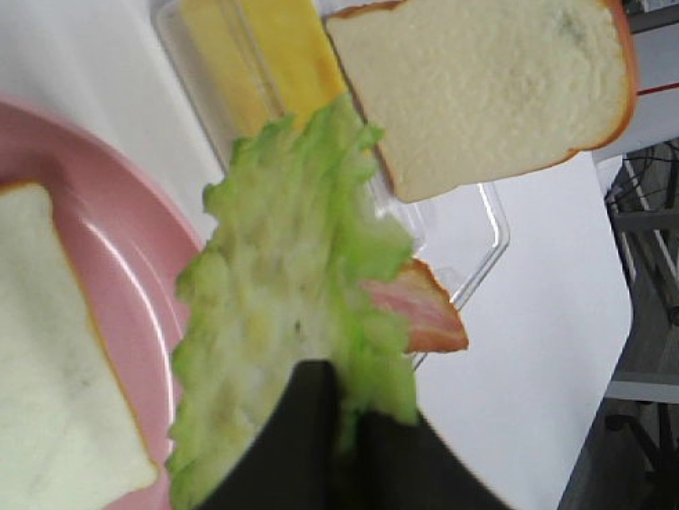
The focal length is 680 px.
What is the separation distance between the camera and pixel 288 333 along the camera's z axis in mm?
126

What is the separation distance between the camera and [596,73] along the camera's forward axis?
29.9 cm

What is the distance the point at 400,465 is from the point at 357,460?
18 millimetres

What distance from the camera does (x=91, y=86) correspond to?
250mm

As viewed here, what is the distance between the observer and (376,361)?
0.101 m

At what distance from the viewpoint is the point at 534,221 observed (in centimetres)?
53.5

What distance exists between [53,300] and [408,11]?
20.8 centimetres

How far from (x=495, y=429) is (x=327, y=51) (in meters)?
0.324

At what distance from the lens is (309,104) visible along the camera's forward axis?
0.792 ft

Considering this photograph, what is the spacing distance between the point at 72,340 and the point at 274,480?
152 millimetres

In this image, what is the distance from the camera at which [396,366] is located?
99 millimetres

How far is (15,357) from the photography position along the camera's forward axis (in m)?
0.199

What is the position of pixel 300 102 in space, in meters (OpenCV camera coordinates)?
(-0.014, -0.055, 0.244)

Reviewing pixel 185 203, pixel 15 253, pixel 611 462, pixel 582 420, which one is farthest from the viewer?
pixel 611 462

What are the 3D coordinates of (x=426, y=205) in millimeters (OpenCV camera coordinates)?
(52, -30, 408)

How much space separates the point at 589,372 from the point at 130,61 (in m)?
0.483

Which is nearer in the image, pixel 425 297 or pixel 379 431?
pixel 379 431

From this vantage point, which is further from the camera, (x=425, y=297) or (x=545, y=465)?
(x=545, y=465)

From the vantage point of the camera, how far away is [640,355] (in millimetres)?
3202

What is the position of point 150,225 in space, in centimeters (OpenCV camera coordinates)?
(-6.5, -1.0, 23.3)

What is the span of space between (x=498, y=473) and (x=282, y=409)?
0.404 metres

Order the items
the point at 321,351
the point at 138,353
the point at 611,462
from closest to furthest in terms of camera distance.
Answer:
the point at 321,351, the point at 138,353, the point at 611,462

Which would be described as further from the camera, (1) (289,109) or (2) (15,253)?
(1) (289,109)
